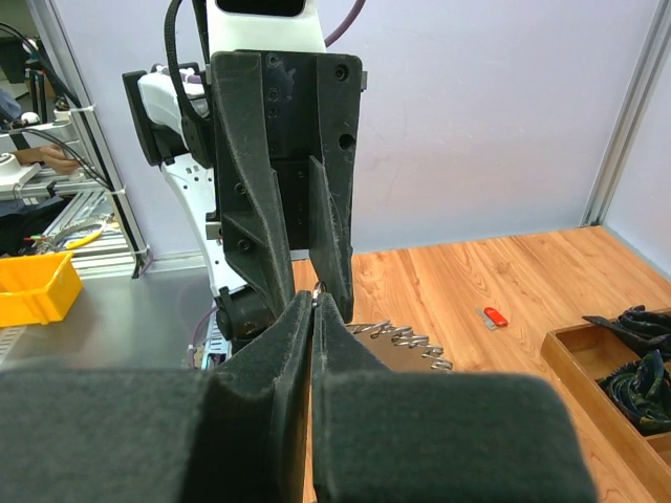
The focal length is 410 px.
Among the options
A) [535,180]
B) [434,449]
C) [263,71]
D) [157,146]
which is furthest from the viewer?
[535,180]

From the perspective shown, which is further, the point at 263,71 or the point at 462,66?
the point at 462,66

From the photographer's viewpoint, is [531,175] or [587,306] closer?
[587,306]

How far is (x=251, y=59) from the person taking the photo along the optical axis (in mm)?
175

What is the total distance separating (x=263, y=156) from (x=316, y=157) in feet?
0.10

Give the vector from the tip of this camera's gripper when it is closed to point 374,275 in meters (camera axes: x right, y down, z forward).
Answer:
(0.090, 0.032, 0.654)

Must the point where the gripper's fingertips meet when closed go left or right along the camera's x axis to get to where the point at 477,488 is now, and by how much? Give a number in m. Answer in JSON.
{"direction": "right", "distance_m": 0.017}

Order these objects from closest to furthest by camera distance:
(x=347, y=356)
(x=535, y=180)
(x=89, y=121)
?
(x=347, y=356) < (x=89, y=121) < (x=535, y=180)

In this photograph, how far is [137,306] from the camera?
30.14 inches

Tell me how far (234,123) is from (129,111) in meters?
0.64

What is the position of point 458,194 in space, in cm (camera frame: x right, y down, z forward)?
(27.3, -11.8, 88.0)

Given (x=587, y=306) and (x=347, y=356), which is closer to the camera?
(x=347, y=356)

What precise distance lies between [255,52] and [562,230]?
901 millimetres

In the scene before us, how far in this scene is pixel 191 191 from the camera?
0.54m

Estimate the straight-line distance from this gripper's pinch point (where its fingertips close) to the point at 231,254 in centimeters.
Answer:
7.9

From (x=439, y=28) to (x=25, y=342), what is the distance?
89.8 cm

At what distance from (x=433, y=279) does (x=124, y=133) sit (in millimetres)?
628

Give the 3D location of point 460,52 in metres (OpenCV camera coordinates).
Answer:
(0.229, -0.349, 0.721)

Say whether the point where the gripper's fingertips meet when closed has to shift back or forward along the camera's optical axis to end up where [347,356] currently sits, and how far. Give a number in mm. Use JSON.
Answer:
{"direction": "back", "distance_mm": 62}

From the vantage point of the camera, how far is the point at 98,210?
3.558ft

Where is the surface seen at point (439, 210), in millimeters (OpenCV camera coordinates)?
(236, -85, 896)

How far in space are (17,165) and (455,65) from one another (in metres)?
1.26

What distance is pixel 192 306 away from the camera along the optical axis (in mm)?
759

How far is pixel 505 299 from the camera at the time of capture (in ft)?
2.38

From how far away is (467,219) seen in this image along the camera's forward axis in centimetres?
91.6

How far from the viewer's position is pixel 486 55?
727 millimetres

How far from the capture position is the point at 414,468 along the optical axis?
0.03m
